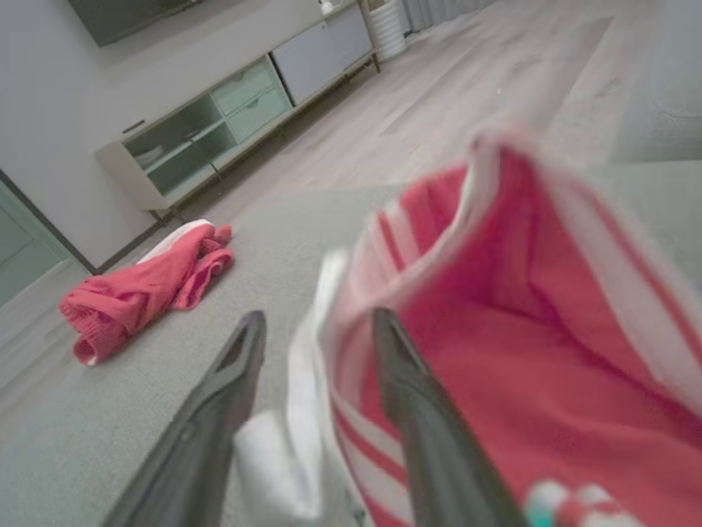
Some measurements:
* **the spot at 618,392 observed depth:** 145 mm
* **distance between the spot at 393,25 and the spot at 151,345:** 3218 mm
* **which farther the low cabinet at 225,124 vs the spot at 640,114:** The low cabinet at 225,124
